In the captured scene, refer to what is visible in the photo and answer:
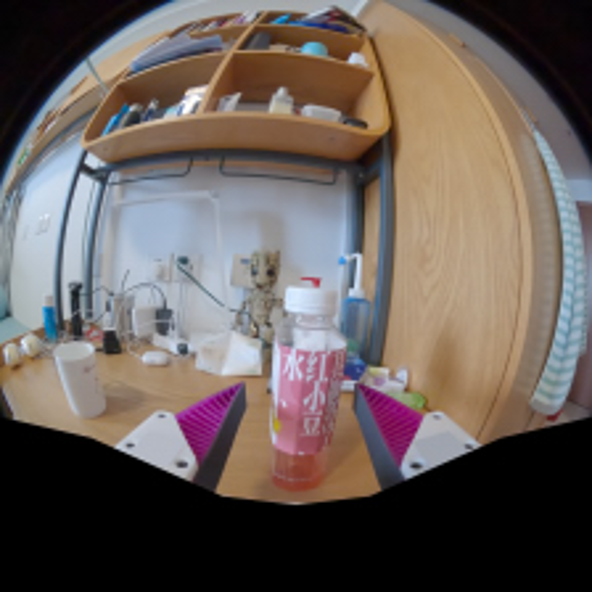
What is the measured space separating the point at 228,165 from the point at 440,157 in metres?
0.520

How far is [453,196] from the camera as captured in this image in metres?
0.271

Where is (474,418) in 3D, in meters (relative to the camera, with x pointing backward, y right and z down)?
(-0.197, 0.233, 0.163)

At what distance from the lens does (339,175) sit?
62.6 cm

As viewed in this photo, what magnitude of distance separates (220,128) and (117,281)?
53.4 centimetres

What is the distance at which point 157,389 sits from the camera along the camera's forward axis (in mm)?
303

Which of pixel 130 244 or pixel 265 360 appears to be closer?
pixel 265 360

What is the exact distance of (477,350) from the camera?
22.5cm

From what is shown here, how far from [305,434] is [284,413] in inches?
0.92

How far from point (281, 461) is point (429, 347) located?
0.293 m

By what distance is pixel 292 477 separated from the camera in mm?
152

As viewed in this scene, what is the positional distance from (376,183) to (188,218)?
0.517 metres

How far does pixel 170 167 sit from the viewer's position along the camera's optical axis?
1.702ft

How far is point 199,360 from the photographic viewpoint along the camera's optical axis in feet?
1.282

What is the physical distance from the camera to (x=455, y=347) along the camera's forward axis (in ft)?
0.877

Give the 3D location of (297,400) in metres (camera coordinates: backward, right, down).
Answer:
(-0.146, 0.000, 0.071)

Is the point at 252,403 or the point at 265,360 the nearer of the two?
the point at 252,403

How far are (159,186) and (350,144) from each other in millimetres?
545

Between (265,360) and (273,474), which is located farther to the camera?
(265,360)

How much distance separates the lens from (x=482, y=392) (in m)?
0.198

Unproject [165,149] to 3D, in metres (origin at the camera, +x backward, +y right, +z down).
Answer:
(-0.425, -0.336, -0.372)

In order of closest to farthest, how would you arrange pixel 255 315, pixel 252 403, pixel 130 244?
1. pixel 252 403
2. pixel 255 315
3. pixel 130 244

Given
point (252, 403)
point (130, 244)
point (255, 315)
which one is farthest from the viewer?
point (130, 244)
